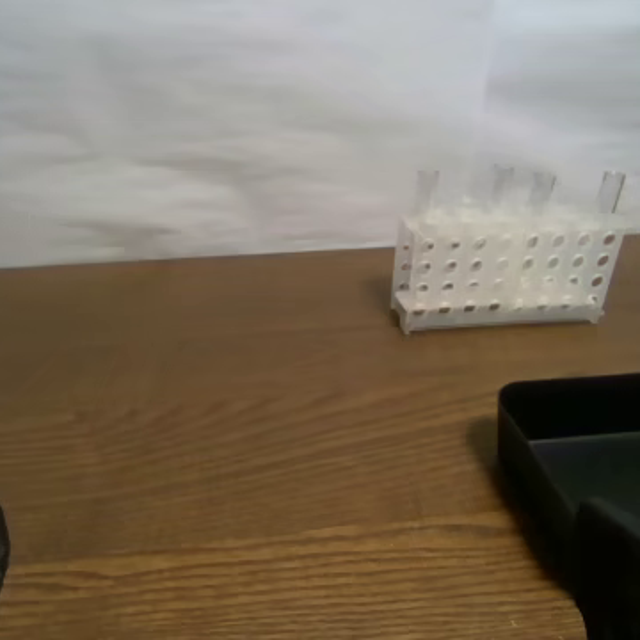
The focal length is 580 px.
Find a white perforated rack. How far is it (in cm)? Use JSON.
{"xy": [505, 260], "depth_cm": 45.1}
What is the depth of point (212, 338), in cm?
48.6
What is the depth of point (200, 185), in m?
0.602
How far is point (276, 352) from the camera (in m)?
0.469
